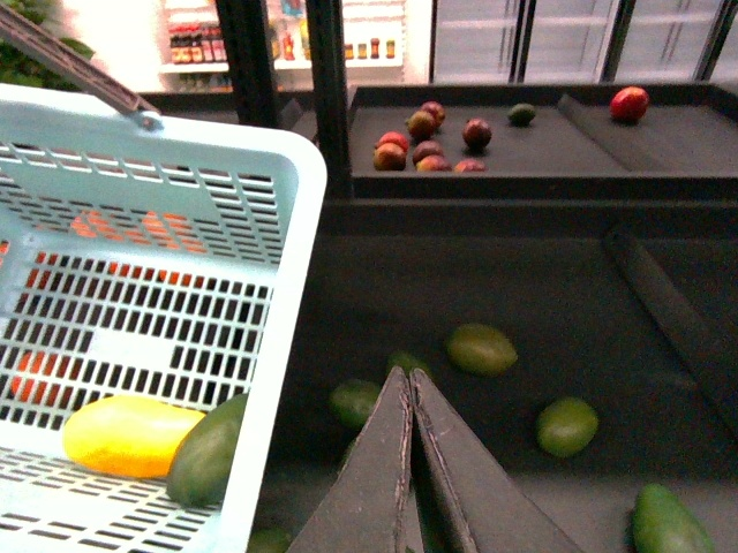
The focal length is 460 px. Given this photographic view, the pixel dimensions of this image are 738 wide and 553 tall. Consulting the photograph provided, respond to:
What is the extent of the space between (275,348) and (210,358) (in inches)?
8.87

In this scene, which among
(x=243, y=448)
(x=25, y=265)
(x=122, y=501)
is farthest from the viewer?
(x=25, y=265)

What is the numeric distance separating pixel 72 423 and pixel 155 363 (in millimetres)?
88

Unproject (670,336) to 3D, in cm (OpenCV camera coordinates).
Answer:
(44.9, 8.2, 67.8)

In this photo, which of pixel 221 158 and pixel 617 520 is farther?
pixel 617 520

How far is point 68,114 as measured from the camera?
302 millimetres

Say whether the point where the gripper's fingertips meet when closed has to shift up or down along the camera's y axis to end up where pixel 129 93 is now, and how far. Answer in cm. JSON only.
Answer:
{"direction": "up", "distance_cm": 14.5}

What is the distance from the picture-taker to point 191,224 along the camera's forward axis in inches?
16.55

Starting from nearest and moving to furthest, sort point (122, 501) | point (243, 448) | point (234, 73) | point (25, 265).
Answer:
point (243, 448) < point (122, 501) < point (25, 265) < point (234, 73)

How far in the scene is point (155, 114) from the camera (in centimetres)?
30.1

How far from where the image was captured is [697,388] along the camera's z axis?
60.5 cm

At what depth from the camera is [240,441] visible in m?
0.254

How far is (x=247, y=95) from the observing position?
726mm

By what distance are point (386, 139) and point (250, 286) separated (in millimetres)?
707

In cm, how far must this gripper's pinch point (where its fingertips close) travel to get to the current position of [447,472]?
3.2

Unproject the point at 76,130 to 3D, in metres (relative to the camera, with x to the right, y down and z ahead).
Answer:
(-0.202, -0.105, 0.314)

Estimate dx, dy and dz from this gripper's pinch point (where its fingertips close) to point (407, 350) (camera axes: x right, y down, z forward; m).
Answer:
(0.047, 0.076, 0.558)

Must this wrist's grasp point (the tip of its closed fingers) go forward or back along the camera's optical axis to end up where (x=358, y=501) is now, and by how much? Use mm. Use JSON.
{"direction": "back", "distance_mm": 37}

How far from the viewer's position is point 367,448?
0.073 m

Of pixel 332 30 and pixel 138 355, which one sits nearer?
pixel 138 355

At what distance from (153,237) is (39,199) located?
102 millimetres

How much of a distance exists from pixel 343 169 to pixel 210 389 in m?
0.510

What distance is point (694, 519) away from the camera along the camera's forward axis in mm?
425

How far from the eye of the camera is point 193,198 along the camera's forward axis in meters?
0.372

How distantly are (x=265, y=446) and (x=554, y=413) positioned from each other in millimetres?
391

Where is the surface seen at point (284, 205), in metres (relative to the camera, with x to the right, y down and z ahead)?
(-0.066, -0.060, 0.358)

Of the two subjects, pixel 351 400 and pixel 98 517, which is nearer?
pixel 98 517
